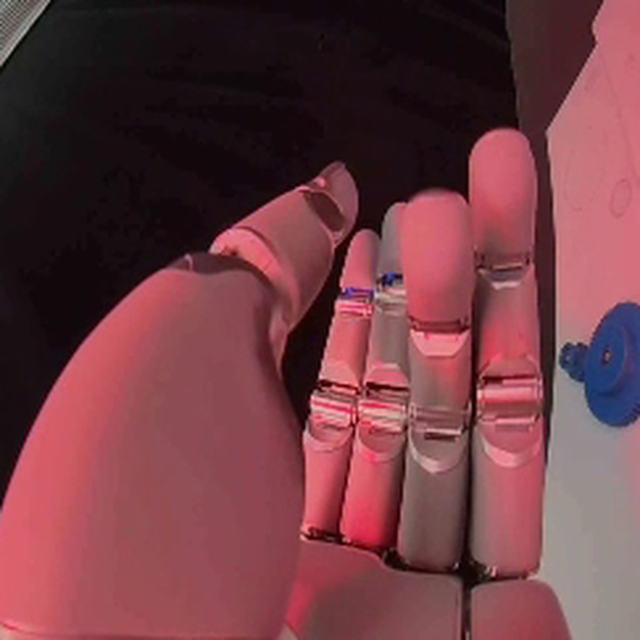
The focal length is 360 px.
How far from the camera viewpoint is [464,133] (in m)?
0.767

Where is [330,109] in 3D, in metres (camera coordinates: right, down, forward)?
(0.032, -0.396, 0.787)

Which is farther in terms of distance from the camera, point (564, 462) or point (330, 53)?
point (330, 53)

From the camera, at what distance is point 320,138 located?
0.759m

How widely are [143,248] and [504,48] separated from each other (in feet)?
3.569

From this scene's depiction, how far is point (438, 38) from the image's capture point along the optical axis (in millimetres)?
884

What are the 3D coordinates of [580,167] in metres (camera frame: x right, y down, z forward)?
(0.227, -0.104, 0.255)

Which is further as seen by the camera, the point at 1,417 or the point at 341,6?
the point at 341,6

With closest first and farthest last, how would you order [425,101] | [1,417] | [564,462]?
[564,462]
[1,417]
[425,101]

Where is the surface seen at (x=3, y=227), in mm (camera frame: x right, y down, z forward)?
(-865, -215, 723)

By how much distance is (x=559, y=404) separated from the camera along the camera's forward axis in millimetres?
242

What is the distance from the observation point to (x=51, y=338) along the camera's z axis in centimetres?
62.6

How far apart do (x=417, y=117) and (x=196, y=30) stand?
27.77 inches

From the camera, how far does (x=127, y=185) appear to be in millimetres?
735

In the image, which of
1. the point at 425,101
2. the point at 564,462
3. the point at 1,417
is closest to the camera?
the point at 564,462

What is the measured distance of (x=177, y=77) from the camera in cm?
85.0

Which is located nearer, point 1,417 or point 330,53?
point 1,417

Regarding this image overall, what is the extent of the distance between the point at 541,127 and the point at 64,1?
76.76 inches

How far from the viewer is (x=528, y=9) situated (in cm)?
39.9

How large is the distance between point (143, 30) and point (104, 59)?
0.156 m

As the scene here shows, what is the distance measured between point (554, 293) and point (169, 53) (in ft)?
3.545

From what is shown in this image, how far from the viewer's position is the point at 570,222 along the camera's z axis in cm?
26.7

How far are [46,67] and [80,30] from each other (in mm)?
184
